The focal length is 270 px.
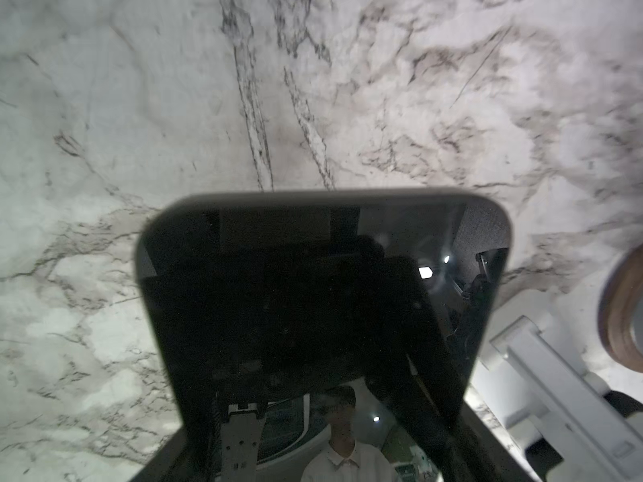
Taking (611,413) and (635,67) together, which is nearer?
(611,413)

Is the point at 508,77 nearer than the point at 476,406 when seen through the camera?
Yes

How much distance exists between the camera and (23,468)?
0.560 feet

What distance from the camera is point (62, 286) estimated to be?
0.492ft

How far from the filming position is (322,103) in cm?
14.0

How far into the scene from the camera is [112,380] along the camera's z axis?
6.40 inches

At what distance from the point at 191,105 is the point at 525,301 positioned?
20.9 cm

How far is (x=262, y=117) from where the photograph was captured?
14.0 cm

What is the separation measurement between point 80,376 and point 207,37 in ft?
0.624

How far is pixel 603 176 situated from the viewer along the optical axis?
15.7cm

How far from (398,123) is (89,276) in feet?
0.607

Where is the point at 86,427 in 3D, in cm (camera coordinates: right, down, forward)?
(-14.6, 10.8, 16.8)

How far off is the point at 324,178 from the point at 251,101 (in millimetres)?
51

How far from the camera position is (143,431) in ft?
0.560

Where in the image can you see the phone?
(321, 300)

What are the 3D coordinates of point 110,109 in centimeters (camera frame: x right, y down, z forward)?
(-10.3, -6.0, 13.5)

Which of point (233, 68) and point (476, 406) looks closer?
point (233, 68)

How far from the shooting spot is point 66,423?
0.546 feet
